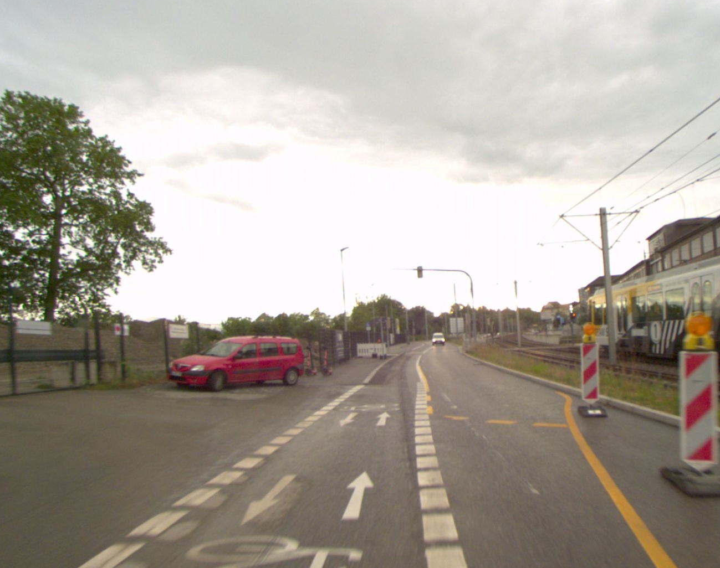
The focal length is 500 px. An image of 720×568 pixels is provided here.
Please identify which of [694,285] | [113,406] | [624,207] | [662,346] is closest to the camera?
[113,406]

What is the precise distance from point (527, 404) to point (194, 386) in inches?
365

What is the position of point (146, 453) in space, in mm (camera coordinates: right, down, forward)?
(-3174, 2613, 7916)

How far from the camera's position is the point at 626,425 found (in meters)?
7.83

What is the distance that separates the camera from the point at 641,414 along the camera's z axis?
790 centimetres

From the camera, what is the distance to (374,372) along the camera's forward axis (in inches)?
879

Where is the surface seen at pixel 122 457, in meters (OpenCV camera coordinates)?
(-3.35, 2.54, 7.56)

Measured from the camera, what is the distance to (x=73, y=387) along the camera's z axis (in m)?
13.6

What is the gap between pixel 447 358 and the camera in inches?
1077

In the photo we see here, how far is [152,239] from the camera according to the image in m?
45.0

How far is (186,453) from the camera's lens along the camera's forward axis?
7.85 metres

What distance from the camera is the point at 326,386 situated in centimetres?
1711

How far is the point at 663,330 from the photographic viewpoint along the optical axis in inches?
736

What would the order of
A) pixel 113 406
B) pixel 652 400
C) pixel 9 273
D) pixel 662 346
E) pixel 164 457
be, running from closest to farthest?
pixel 164 457 < pixel 652 400 < pixel 113 406 < pixel 662 346 < pixel 9 273

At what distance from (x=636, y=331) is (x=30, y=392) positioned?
72.6 ft

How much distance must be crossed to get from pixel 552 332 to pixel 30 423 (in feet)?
183

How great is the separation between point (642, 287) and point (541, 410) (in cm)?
1462

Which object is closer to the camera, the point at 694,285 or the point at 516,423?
the point at 516,423

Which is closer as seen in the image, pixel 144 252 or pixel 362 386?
pixel 362 386

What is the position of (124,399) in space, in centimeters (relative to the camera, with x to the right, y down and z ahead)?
(-566, 292, 1307)

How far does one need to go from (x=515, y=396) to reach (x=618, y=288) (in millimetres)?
15270

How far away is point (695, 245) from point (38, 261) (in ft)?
255
